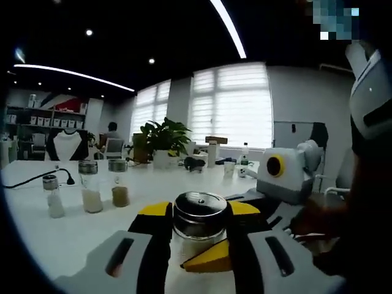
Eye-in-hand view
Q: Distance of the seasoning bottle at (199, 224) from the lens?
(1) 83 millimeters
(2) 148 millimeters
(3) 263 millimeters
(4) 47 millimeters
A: 1
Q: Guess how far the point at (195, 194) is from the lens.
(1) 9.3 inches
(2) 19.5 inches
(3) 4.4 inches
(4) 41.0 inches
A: 3
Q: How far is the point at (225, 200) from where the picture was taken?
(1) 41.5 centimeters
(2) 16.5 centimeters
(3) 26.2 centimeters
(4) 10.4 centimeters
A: 4
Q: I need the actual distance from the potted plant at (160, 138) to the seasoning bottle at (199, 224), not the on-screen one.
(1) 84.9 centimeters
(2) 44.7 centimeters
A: 1
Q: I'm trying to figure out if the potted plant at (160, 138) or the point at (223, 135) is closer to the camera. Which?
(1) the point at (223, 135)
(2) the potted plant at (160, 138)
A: 2
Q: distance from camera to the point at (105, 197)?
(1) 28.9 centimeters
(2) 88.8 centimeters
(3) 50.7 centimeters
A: 1
